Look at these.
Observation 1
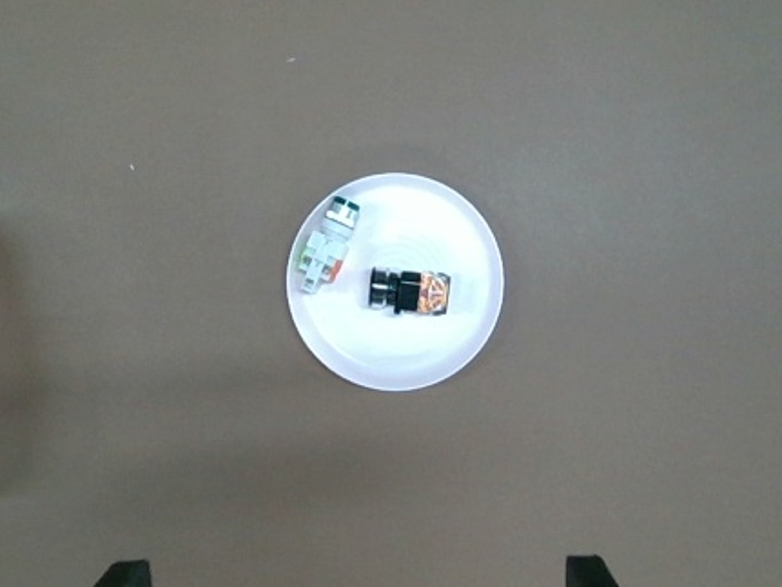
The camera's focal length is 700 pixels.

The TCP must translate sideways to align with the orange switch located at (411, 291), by 20 mm right.
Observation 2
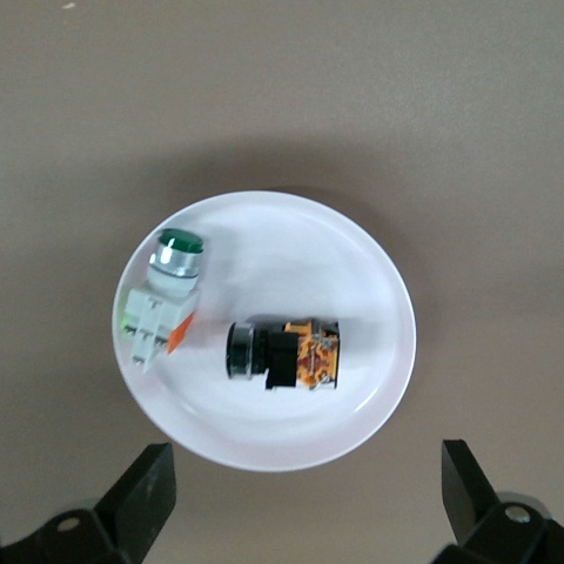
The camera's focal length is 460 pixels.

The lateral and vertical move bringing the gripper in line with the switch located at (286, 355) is 19 mm left and 5 mm up.
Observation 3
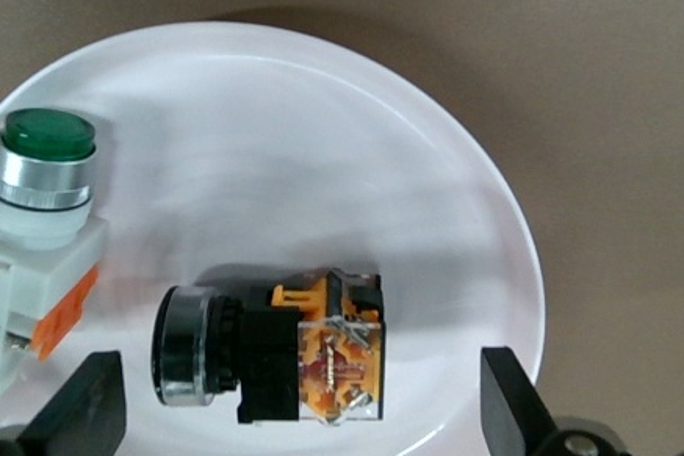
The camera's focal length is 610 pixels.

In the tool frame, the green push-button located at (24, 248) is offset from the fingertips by 77 mm left, 29 mm up and 7 mm forward.
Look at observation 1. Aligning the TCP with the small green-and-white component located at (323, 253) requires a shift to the left.
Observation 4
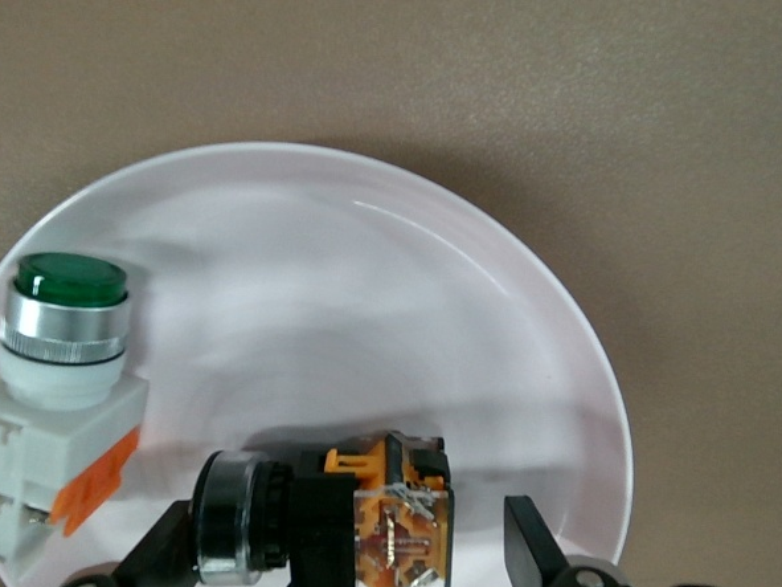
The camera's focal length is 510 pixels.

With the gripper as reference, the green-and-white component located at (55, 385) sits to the left.
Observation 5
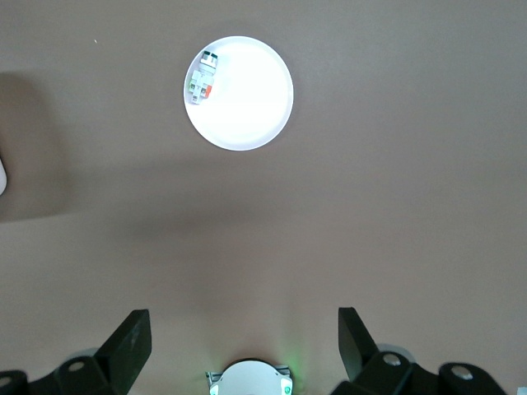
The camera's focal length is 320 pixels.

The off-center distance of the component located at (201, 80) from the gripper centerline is 88 mm left.
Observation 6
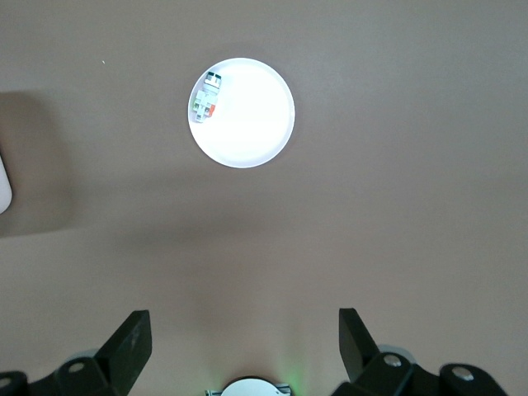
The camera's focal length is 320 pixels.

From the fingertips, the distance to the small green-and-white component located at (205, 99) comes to 434 mm.
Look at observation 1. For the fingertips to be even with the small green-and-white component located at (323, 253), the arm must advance 425 mm.
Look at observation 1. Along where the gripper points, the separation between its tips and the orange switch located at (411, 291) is 430 mm.
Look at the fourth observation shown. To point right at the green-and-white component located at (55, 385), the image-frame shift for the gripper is up.
